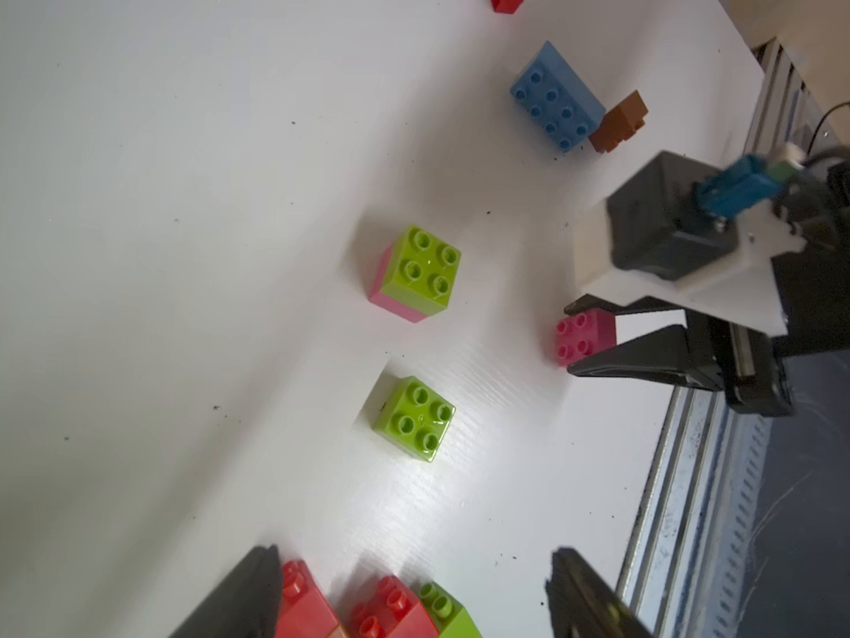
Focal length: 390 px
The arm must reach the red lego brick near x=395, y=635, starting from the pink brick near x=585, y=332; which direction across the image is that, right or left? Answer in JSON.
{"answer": "left"}
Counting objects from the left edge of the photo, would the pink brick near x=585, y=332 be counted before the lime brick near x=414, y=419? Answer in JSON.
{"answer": "no"}
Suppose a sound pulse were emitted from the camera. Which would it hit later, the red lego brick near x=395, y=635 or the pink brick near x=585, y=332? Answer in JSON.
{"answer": "the pink brick"}
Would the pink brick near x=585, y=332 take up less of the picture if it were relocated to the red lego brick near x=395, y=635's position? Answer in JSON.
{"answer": "no"}
